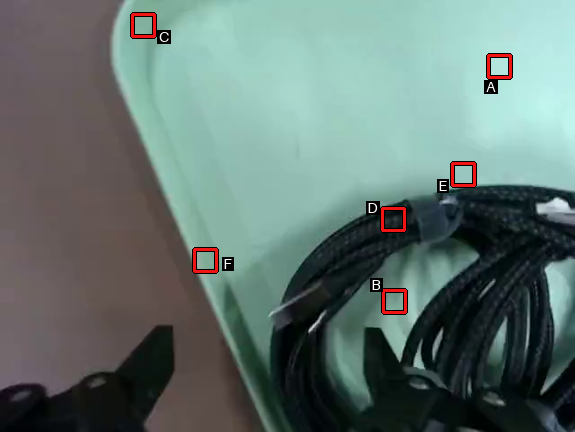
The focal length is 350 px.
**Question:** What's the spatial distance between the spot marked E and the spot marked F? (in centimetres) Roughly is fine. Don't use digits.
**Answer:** Fourteen centimetres.

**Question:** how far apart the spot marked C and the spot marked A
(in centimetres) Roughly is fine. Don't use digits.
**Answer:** Seventeen centimetres.

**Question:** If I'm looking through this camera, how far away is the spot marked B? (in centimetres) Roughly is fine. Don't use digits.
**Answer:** Nineteen centimetres.

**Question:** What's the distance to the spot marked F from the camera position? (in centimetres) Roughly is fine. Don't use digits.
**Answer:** Seventeen centimetres.

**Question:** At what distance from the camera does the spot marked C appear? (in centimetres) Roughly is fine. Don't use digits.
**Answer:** Fifteen centimetres.

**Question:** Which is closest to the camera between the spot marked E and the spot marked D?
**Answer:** The spot marked D.

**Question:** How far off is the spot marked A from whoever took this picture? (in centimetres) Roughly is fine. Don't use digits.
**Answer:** Seventeen centimetres.

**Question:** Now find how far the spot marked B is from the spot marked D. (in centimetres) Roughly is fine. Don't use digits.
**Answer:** Six centimetres.

